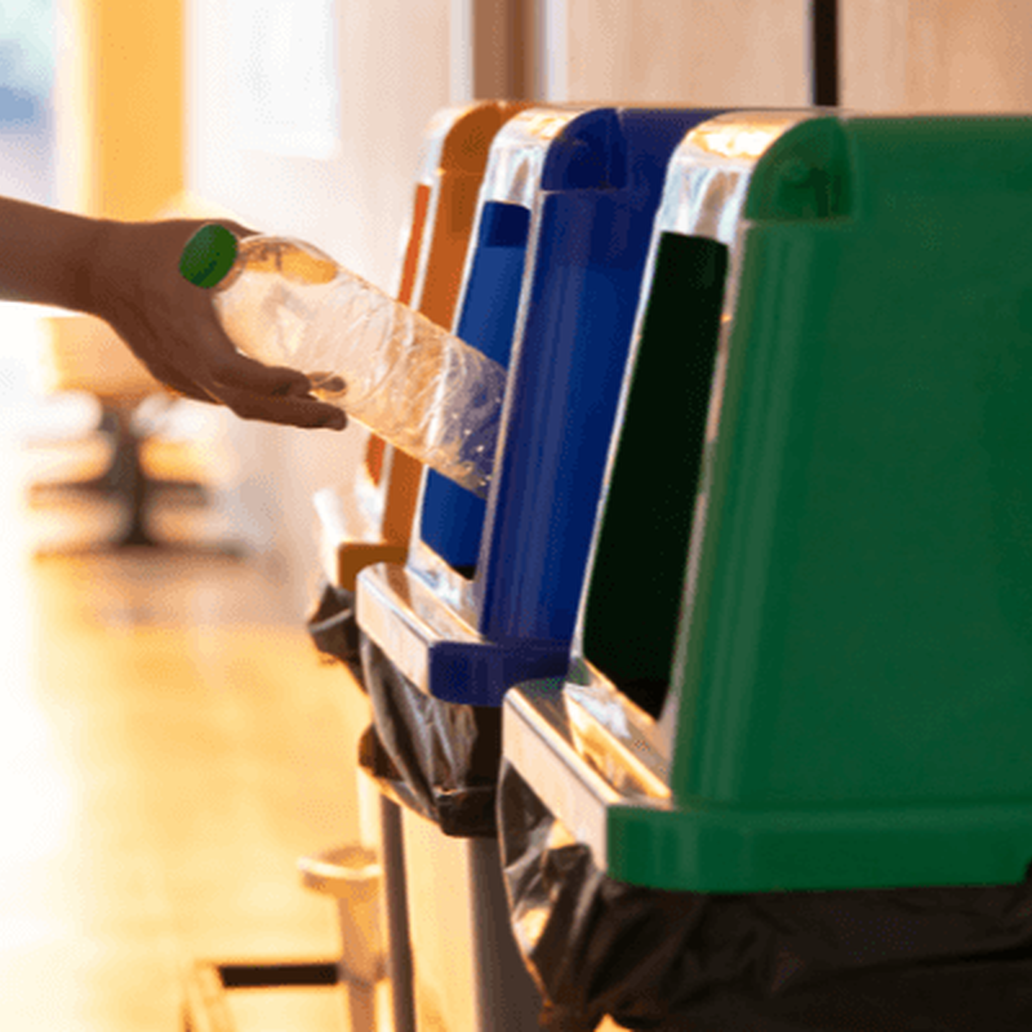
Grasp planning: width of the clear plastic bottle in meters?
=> About 0.07 metres across.
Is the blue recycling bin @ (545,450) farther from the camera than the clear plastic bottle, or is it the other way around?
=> Looks like the clear plastic bottle.
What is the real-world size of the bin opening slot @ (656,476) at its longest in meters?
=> 0.24 metres.
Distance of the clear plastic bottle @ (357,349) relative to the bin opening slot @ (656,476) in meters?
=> The distance is about 0.38 metres.
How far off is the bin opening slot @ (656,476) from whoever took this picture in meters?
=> Looks like 1.68 metres.
